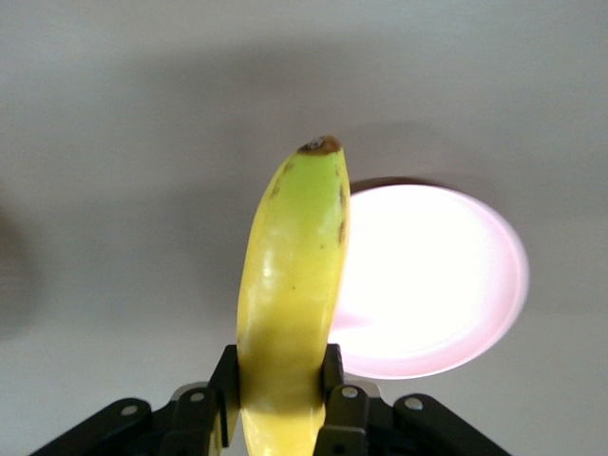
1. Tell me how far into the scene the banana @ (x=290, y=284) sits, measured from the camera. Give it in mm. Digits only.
127
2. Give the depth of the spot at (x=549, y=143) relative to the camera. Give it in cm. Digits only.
25.1
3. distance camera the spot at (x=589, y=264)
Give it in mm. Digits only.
291
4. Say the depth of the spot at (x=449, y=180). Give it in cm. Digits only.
26.9
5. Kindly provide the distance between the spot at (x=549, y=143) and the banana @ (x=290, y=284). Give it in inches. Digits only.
8.9
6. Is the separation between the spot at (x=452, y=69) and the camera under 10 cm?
Nope
